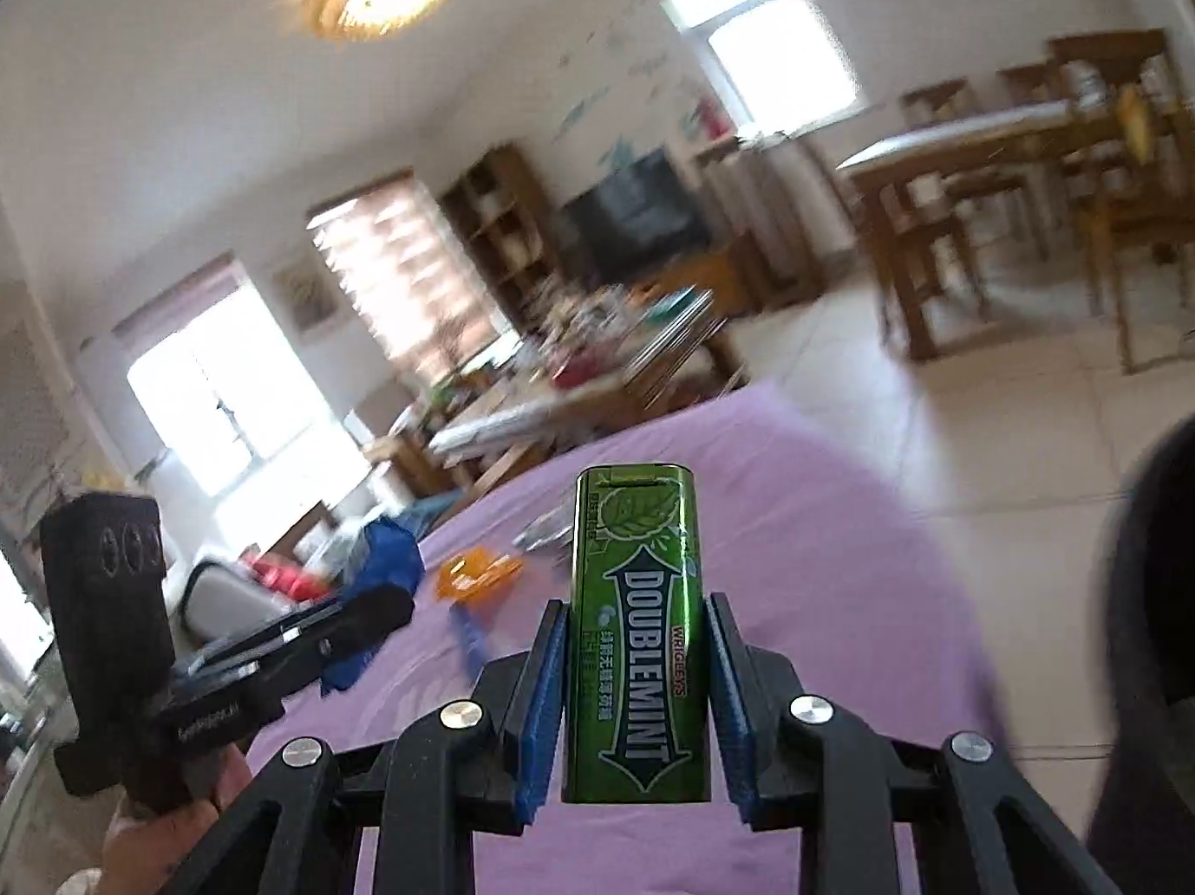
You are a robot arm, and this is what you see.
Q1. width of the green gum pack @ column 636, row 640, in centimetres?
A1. Roughly 2.8 centimetres.

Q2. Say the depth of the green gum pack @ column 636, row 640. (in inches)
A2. 4.1 inches, roughly.

